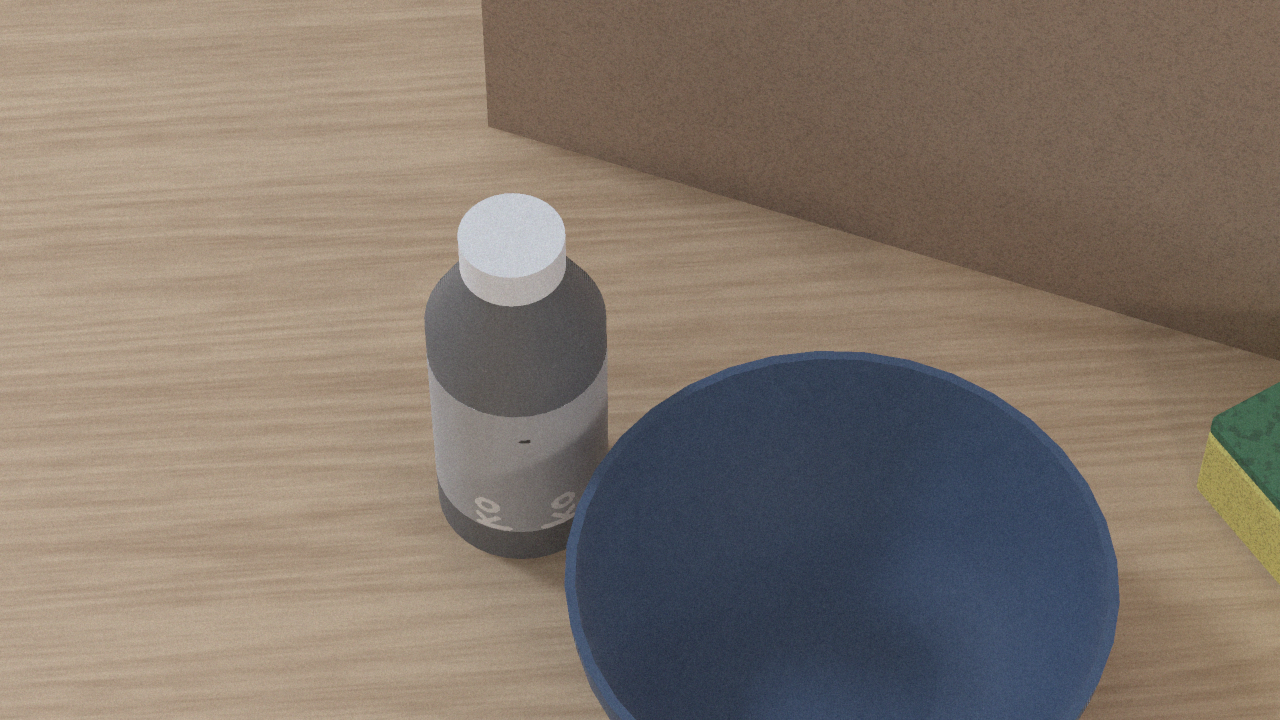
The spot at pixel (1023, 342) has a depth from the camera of 106 cm.
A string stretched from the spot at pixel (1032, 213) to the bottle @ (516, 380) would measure 20 cm.
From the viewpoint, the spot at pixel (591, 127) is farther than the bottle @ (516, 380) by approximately 15 cm.
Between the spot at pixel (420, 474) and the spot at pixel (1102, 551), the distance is 22 cm.
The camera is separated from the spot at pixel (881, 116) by 103 cm.
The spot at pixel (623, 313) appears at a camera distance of 106 cm.
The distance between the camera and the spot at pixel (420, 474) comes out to 103 cm.
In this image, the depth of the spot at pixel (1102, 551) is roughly 94 cm.
